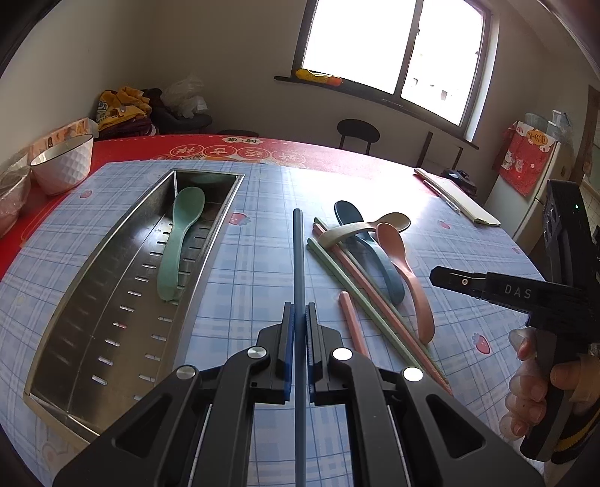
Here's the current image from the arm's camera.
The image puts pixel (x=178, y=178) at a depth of 0.24 meters.
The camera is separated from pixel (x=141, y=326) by 0.13 meters.
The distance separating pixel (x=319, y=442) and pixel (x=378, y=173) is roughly 0.52 meters.
